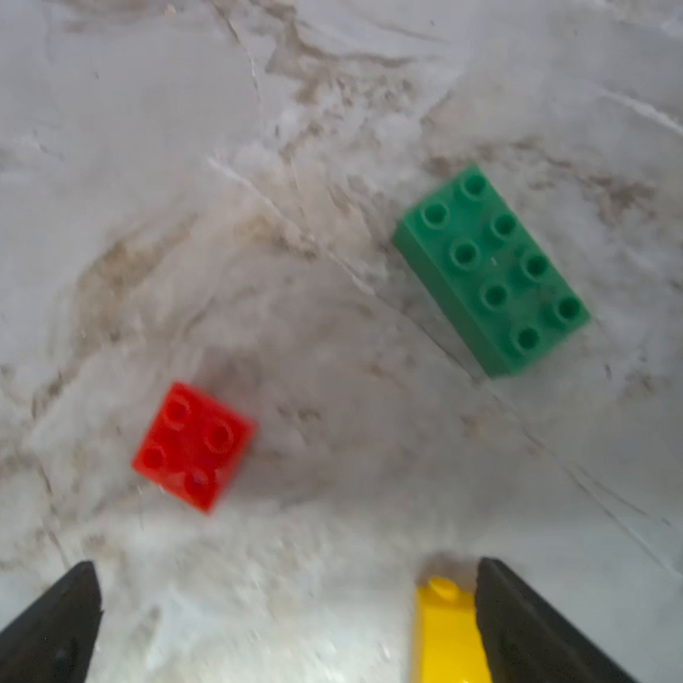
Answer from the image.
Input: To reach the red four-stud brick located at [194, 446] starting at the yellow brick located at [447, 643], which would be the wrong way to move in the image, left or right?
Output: Right.
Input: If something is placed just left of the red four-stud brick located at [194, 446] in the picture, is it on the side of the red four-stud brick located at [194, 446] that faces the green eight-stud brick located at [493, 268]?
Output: No.
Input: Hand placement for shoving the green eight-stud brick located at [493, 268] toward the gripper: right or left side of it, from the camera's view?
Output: Right.
